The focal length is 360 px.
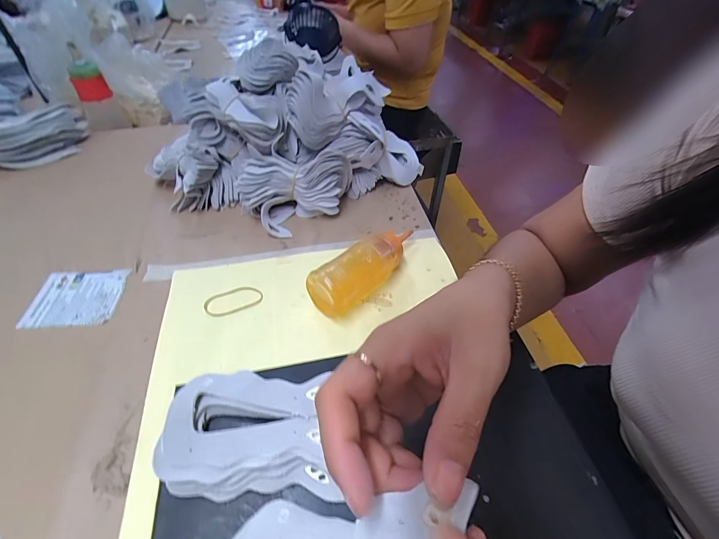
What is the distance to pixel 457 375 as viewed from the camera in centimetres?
15.9

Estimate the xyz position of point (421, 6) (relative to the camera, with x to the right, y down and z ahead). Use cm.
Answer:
(14.1, -59.8, 81.0)

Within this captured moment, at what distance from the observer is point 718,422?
19.5 cm

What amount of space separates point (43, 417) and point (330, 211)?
34.2 centimetres

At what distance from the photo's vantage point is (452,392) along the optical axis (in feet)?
0.514

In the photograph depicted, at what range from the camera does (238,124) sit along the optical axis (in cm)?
41.9

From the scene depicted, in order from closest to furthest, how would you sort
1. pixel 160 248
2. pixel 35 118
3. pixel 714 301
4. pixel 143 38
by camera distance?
pixel 714 301 < pixel 160 248 < pixel 35 118 < pixel 143 38

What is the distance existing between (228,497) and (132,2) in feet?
4.072

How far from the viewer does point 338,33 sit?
32.43 inches

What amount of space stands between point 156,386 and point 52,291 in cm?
18.4

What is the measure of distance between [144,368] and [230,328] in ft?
0.266

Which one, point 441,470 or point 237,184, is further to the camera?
point 237,184

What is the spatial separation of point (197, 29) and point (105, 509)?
132.9 centimetres

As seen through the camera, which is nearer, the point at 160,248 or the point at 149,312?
the point at 149,312

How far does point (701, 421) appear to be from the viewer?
20.4 centimetres

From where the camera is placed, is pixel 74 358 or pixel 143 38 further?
pixel 143 38

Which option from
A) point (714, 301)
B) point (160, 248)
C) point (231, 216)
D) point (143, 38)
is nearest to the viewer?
point (714, 301)

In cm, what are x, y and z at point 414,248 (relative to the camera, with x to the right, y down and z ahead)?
(6.7, -2.5, 43.4)

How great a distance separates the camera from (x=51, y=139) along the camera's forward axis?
1.785ft

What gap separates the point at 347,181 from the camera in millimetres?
476

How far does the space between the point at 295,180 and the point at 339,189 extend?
56mm

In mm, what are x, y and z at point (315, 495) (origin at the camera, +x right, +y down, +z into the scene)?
(-30, 154, 243)

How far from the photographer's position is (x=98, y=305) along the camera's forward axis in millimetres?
373
